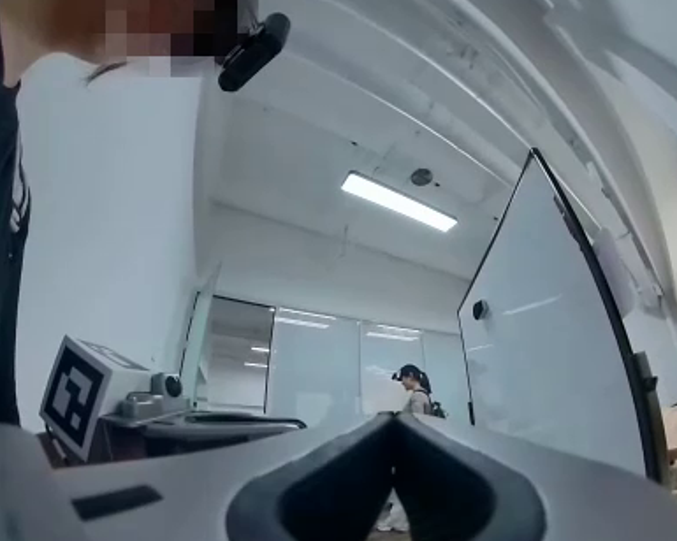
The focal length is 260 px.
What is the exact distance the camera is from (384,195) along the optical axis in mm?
2237

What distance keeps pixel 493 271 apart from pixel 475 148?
1.652ft

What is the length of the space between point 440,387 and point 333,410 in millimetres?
1645

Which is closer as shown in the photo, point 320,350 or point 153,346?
point 153,346

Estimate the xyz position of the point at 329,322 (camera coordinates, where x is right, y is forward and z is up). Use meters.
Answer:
(-0.118, 3.294, -0.644)

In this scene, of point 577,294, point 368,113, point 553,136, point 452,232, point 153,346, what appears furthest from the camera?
point 452,232

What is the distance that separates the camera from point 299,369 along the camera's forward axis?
9.585ft

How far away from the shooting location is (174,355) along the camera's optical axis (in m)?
2.413

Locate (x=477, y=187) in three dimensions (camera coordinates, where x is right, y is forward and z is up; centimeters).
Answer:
(152.4, 264.5, 96.6)

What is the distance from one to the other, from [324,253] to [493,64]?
10.264ft

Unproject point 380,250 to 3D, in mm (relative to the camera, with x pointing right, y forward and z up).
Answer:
(619, 3900, 304)

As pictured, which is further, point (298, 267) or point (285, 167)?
point (298, 267)

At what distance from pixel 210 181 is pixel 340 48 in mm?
2644

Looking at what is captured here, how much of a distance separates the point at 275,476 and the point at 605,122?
131.5 centimetres

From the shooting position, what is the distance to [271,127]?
7.634 feet

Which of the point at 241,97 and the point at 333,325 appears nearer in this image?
the point at 241,97

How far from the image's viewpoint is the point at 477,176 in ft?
8.257

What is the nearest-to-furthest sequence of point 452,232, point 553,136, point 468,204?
point 553,136
point 468,204
point 452,232

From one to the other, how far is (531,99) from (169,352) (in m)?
3.041

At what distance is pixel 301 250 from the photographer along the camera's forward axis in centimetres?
355.4

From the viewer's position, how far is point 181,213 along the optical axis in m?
1.964

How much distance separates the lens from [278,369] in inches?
111.95

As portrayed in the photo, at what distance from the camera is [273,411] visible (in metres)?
2.618
